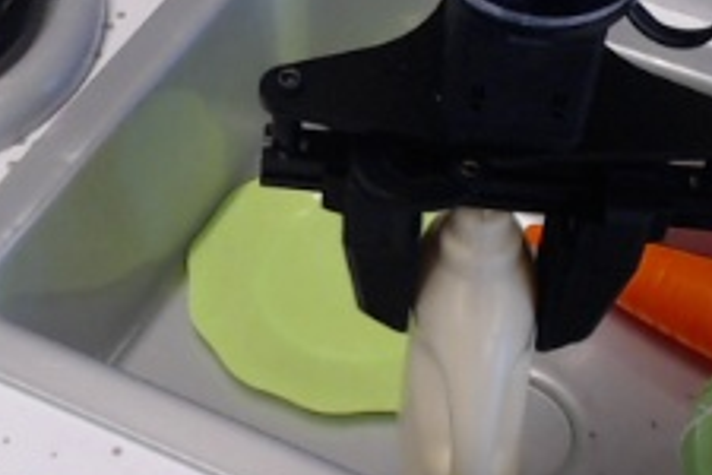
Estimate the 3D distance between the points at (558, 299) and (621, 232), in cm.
3.6
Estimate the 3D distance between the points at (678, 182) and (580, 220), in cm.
2.3
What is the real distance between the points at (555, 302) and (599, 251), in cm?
3.3
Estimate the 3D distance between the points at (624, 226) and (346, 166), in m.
0.060
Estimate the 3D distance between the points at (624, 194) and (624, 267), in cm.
2.0
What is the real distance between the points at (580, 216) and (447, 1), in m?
0.054
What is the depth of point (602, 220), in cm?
40.3
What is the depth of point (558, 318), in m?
0.435
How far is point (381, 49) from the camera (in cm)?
40.6
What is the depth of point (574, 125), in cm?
38.6
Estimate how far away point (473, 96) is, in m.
0.381
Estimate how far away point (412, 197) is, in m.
0.408
